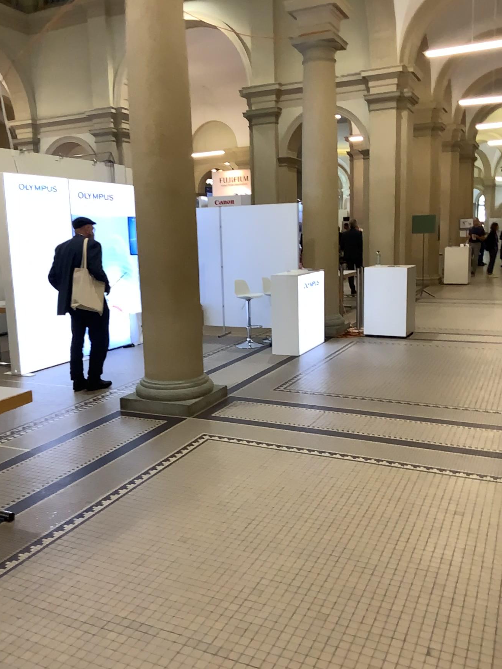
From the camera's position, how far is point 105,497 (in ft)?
11.8

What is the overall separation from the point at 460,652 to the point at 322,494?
1.40m

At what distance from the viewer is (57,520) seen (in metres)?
3.33

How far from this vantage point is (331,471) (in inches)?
153

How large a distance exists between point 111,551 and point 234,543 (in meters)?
0.60

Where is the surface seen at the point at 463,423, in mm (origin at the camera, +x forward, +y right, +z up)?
(4542, 1579, -662)

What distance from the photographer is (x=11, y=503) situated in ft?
11.6

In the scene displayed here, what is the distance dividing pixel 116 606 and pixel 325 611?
2.84 ft

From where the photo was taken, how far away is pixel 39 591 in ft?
8.77

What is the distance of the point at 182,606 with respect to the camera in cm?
254

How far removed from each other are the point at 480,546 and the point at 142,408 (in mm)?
2866

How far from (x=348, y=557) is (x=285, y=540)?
1.10 ft

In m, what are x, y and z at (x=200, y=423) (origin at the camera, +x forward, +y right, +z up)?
(4.82, -0.40, -0.71)

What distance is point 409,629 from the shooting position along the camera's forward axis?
2360mm

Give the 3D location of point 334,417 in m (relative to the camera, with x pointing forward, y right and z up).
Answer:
(4.78, 0.66, -0.65)

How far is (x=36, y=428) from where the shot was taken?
15.9ft

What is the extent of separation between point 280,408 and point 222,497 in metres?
1.53

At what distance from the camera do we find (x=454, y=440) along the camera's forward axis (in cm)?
429
